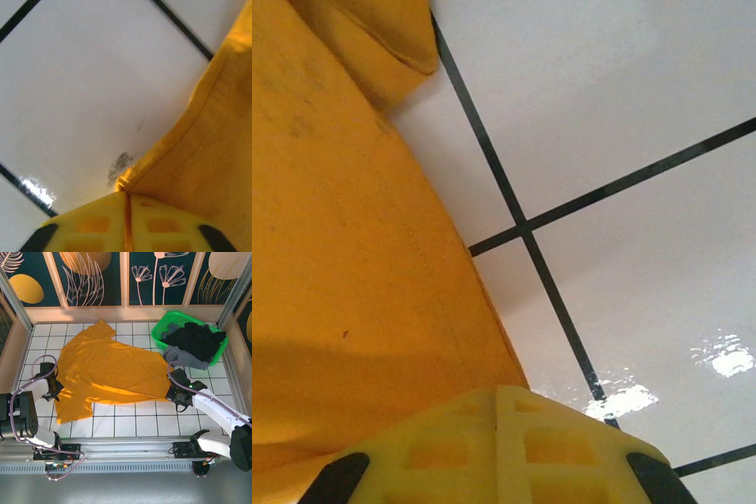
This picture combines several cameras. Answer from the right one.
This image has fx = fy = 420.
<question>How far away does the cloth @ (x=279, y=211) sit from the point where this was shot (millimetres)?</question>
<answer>Around 139 millimetres.</answer>
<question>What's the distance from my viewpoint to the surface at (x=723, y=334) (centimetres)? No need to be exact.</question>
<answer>Around 14 centimetres.</answer>
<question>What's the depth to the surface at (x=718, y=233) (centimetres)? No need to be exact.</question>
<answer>Its depth is about 13 centimetres.</answer>
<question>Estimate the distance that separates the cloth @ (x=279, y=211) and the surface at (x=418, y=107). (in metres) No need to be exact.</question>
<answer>Roughly 0.06 metres.</answer>
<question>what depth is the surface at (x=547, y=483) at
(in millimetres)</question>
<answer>It's 57 millimetres away.</answer>
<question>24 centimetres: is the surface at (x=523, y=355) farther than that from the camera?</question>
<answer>No</answer>
